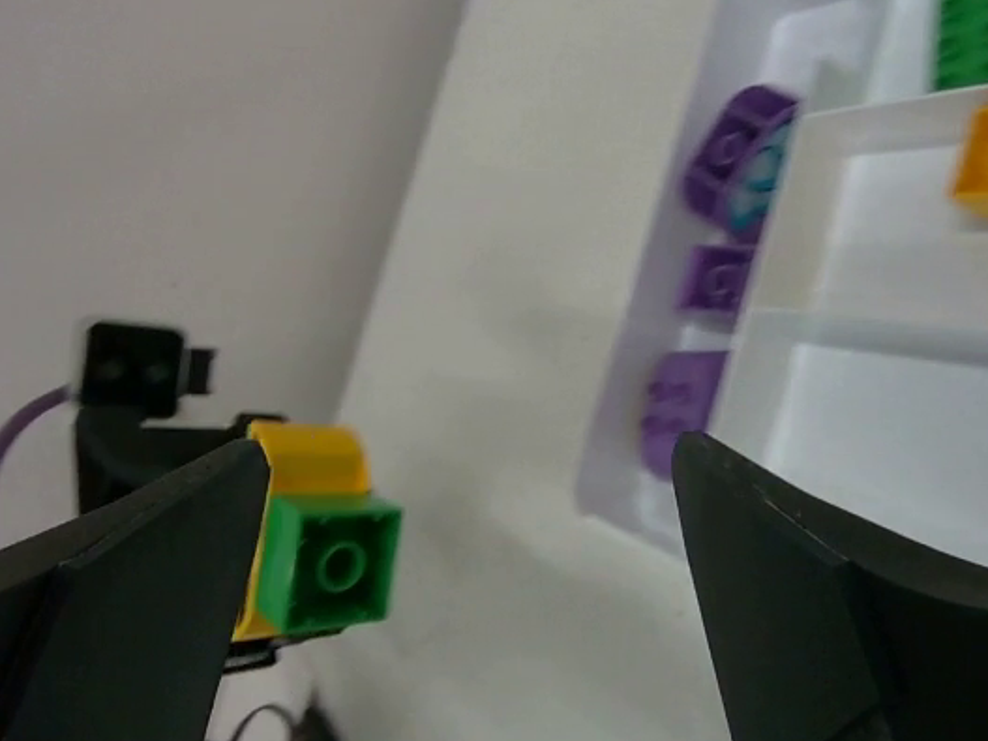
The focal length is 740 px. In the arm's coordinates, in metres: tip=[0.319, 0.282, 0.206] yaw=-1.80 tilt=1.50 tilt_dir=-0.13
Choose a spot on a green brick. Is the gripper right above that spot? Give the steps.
Green brick: at (327, 569)
Going straight down, the gripper lands at: (929, 586)
Gap right in the picture ≈ -0.068 m
Gap up in the picture ≈ -0.007 m (measured parallel to the ground, though from here the point appears above the landing spot)
Picture right, in the arm's axes = (cos(yaw), sin(yaw)) = (cos(-1.80), sin(-1.80)) = (-0.227, -0.974)
Picture up, in the arm's axes = (-sin(yaw), cos(yaw)) = (0.974, -0.227)
Move = gap right * picture right + gap up * picture up = -0.068 * (-0.227, -0.974) + (-0.007) * (0.974, -0.227) = (0.009, 0.068) m
Goal = tip + move = (0.319, 0.282) + (0.009, 0.068) = (0.328, 0.350) m
Distance to move = sqrt(0.009^2 + 0.068^2) = 0.069 m
Lined up (within 0.02 m)? 0.069 >= 0.02, so no
